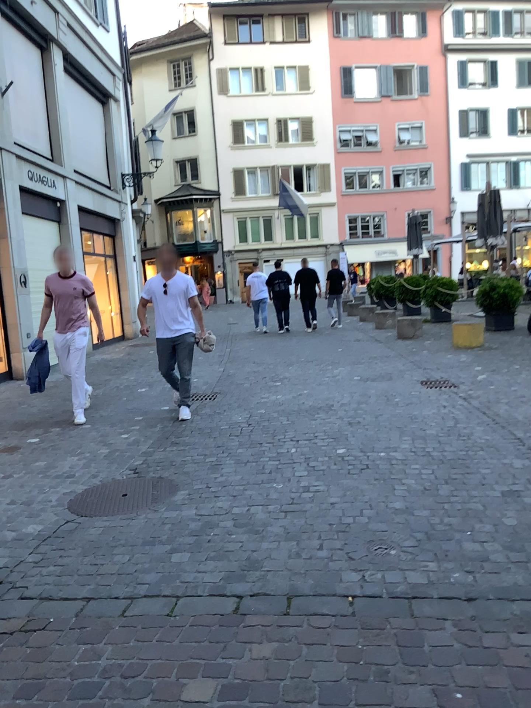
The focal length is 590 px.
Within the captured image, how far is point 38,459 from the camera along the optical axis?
4727 millimetres

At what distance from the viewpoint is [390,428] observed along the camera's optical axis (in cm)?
486

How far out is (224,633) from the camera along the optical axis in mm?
2189

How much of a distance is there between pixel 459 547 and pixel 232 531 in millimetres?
1142

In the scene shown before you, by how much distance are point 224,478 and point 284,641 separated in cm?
194

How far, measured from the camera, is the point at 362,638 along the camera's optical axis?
2.09 meters

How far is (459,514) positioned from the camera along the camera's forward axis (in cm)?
310

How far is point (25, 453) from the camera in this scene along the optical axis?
192 inches

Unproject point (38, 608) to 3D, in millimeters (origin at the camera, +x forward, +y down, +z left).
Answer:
(2527, 1125, 968)

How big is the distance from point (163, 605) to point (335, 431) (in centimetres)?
269

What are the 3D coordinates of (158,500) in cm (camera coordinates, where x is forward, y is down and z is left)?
(369, 97, 67)

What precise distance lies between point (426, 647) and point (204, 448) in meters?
2.96

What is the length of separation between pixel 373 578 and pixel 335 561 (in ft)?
0.74

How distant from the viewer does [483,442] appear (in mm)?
4348

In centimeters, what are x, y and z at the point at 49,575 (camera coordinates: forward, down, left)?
(282, 110, 103)

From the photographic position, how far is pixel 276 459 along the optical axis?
171 inches

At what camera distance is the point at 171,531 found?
3189 mm
